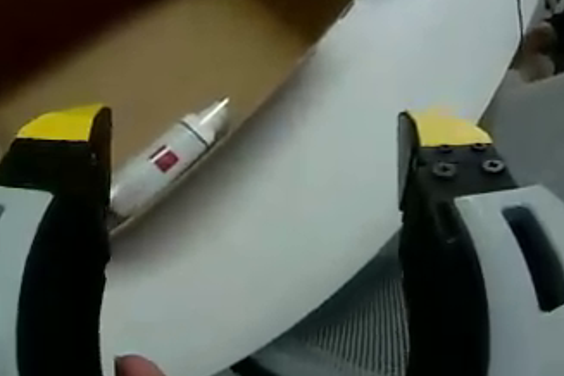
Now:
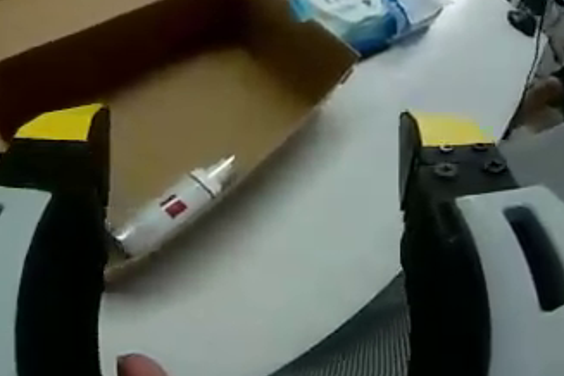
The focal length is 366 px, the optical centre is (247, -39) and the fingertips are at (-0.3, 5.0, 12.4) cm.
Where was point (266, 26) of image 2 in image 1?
out of view
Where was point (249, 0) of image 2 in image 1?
out of view
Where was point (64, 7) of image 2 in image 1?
out of view
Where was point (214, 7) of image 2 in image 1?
out of view
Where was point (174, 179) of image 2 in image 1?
[163, 128]
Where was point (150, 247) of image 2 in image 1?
[141, 208]
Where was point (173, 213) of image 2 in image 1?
[163, 166]
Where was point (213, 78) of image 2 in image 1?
[202, 13]
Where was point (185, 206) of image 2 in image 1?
[176, 157]
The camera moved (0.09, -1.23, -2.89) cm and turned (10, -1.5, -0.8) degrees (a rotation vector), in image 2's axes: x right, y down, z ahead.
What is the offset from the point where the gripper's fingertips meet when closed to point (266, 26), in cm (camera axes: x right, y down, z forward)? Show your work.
Same point in image 1: out of view, so can't triangulate
Estimated depth ≈ 38.3 cm
Right of the camera = (x − centre x) × depth / focal length = (266 − 247) × 38.3 / 366 = 2.0 cm
Down from the camera = (y − centre y) × depth / focal length = (26 − (-39)) × 38.3 / 366 = 6.8 cm
From the fingertips = (right, down, depth) − fingertips = (2.0, 6.8, 38.3) − (-0.3, 5.0, 12.4) = (2.3, 1.8, 25.9) cm
Between the fingers? no
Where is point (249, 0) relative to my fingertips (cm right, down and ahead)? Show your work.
Same point in image 1: out of view, so can't triangulate
Estimated depth ≈ 38.9 cm
Right of the camera = (x − centre x) × depth / focal length = (249 − 247) × 38.9 / 366 = 0.2 cm
Down from the camera = (y − centre y) × depth / focal length = (0 − (-39)) × 38.9 / 366 = 4.1 cm
From the fingertips = (right, down, depth) − fingertips = (0.2, 4.1, 38.9) − (-0.3, 5.0, 12.4) = (0.5, -0.9, 26.5) cm
Between the fingers? no
